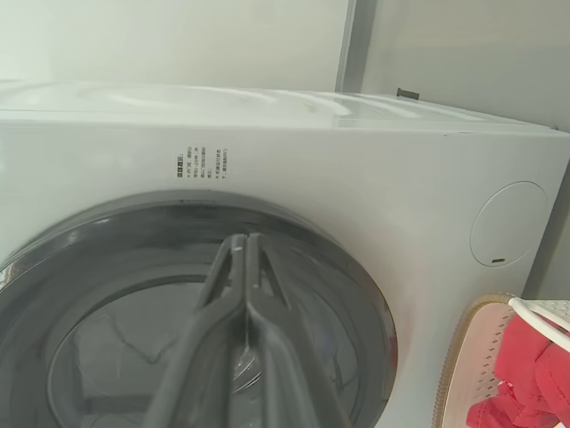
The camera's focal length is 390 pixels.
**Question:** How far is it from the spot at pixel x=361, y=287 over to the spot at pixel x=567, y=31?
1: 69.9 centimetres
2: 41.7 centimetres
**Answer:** 2

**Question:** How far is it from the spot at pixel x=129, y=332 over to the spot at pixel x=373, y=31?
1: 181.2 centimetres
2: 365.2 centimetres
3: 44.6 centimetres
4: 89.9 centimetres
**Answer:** 4

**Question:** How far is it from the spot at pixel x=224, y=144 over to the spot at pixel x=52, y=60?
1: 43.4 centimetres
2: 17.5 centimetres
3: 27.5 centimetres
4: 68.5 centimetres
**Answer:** 4

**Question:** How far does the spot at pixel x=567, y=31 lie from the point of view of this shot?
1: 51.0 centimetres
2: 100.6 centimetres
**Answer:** 1

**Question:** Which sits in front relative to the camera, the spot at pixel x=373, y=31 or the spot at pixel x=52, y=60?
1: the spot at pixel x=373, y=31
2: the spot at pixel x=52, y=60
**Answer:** 2

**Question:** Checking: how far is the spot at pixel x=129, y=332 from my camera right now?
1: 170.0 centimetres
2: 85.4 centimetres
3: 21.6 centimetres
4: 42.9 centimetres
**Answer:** 4

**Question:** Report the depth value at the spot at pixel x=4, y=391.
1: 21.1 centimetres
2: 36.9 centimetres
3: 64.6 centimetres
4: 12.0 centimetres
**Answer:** 2

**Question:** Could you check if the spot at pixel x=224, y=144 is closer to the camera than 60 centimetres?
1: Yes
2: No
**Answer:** 1

